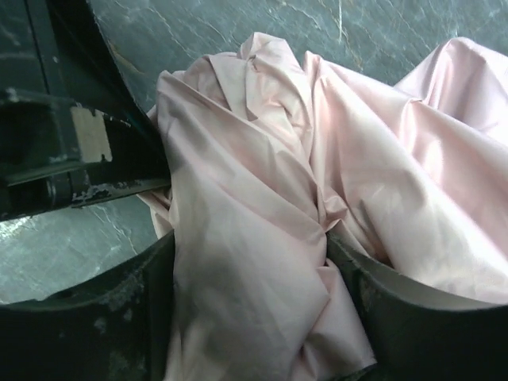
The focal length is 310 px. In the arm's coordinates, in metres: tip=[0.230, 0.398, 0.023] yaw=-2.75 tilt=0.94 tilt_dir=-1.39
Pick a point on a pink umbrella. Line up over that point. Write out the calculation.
Pink umbrella: at (261, 182)
Spot straight below the gripper: (248, 228)
Gap right in the image ≈ -0.006 m, ignoring height (the point only appears right of the landing spot because of the viewpoint)
Gap up in the image ≈ 0.020 m
Image right, in the arm's axes = (cos(yaw), sin(yaw)) = (cos(-2.75), sin(-2.75)) = (-0.924, -0.382)
Image up, in the arm's axes = (-sin(yaw), cos(yaw)) = (0.382, -0.924)
Move = gap right × image right + gap up × image up = -0.006 × (-0.924, -0.382) + 0.020 × (0.382, -0.924) = (0.013, -0.016) m
Target = tip + move = (0.230, 0.398) + (0.013, -0.016) = (0.243, 0.382) m
Length of the move = √(0.013² + (-0.016)²) = 0.021 m
Already lined up (within 0.02 m)? 0.021 ≥ 0.02, so no
